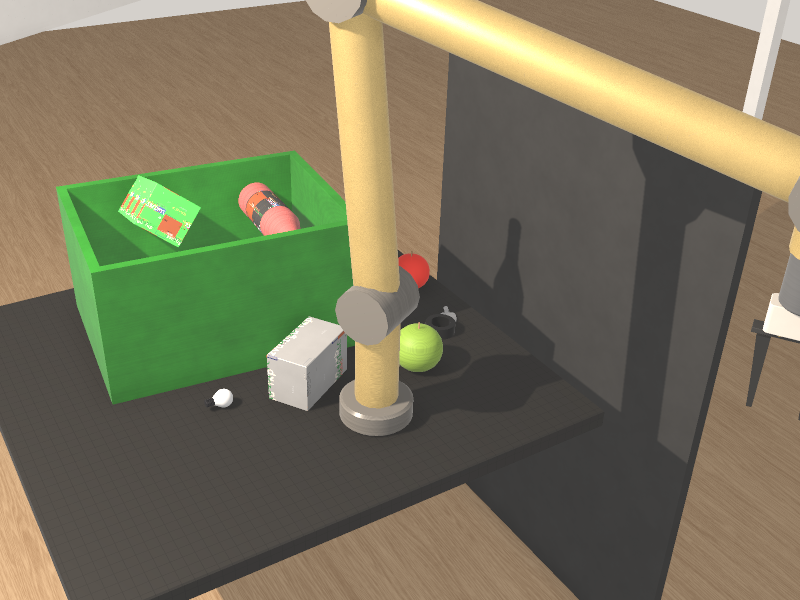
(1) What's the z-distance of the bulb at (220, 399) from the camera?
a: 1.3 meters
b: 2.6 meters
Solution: a
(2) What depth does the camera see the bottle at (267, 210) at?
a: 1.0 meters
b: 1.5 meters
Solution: b
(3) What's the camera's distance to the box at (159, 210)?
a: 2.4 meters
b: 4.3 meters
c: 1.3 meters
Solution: c
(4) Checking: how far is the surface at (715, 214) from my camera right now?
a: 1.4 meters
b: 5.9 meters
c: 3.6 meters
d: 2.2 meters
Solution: a
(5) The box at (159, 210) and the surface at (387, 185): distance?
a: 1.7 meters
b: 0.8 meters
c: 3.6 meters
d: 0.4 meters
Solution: d
